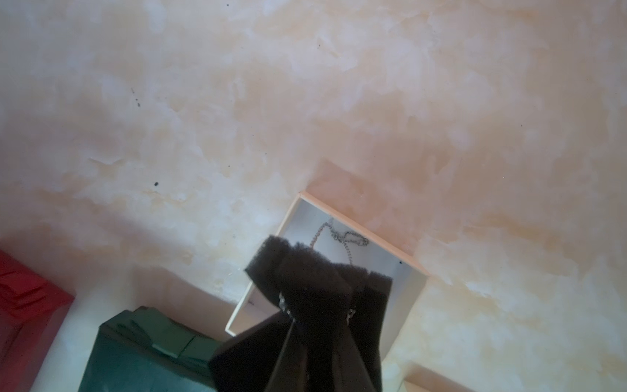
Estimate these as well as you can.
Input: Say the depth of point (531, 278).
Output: about 16.3 cm
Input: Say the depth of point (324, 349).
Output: about 7.7 cm
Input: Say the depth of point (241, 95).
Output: about 17.1 cm
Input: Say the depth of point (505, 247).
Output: about 16.3 cm
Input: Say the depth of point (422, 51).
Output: about 16.2 cm
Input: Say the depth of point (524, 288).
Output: about 16.4 cm
